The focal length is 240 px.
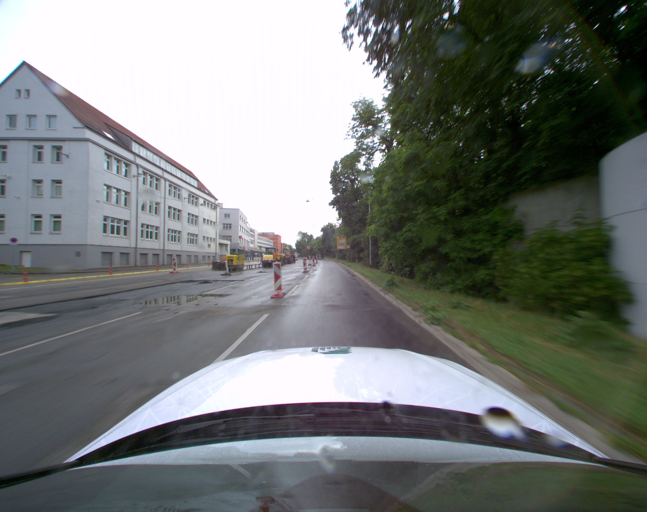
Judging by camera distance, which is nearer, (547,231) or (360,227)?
(547,231)

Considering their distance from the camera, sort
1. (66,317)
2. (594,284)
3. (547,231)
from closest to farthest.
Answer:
(594,284) → (66,317) → (547,231)

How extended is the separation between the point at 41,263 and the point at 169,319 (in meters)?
33.9

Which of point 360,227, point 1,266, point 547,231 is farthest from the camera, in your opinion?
point 360,227

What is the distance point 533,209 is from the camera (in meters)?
8.19

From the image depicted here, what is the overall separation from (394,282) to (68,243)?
34.8 m

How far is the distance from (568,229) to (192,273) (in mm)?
22006

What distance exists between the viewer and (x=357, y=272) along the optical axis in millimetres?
17326

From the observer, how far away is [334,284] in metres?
12.0

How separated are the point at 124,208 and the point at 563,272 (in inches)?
1619

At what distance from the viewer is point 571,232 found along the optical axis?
20.5ft

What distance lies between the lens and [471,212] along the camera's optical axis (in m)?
12.2

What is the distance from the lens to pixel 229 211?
7782 cm

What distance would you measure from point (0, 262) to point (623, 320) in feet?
153

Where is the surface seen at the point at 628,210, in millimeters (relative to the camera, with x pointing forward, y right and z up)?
(5257, 6527, 934)

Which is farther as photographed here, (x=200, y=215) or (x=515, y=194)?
(x=200, y=215)

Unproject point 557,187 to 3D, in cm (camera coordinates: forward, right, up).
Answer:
(760, 719, 208)

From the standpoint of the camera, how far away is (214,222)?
56.1 meters

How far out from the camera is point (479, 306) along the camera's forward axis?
255 inches

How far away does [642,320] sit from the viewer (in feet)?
16.4

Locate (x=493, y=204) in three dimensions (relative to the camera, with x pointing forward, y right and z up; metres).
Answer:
(10.10, 6.89, 2.05)

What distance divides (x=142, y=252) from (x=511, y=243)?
41.5 metres

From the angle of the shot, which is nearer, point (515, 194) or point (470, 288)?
point (515, 194)
